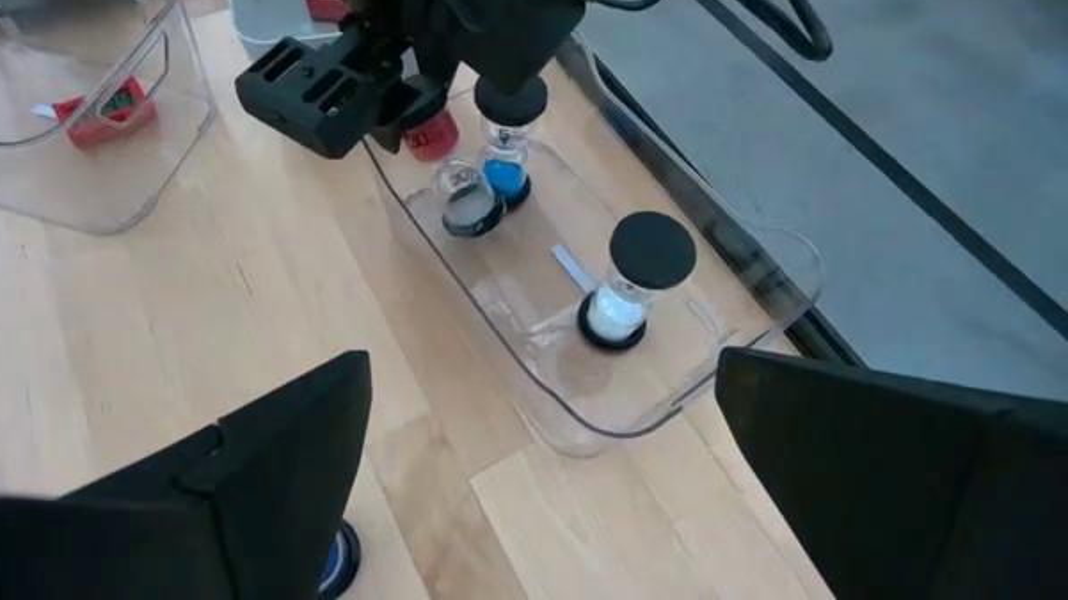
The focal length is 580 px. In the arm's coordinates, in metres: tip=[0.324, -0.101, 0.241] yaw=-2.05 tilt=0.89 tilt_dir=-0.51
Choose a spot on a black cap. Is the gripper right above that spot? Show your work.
Black cap: pixel (651, 242)
Going straight down, the gripper lands at: (497, 535)
Offset right in the image ≈ 0.078 m
Offset up in the image ≈ 0.135 m
Image right, in the arm's axes = (cos(yaw), sin(yaw)) = (cos(-2.05), sin(-2.05)) = (-0.461, -0.887)
Image up, in the arm's axes = (-sin(yaw), cos(yaw)) = (0.887, -0.461)
Move = offset right · image right + offset up · image up = 0.078 · (-0.461, -0.887) + 0.135 · (0.887, -0.461) = (0.084, -0.131) m
Goal = tip + move = (0.324, -0.101) + (0.084, -0.131) = (0.408, -0.232) m
Distance to move = √(0.084² + (-0.131)²) = 0.156 m
Lined up (within 0.02 m)? 0.156 ≥ 0.02, so no
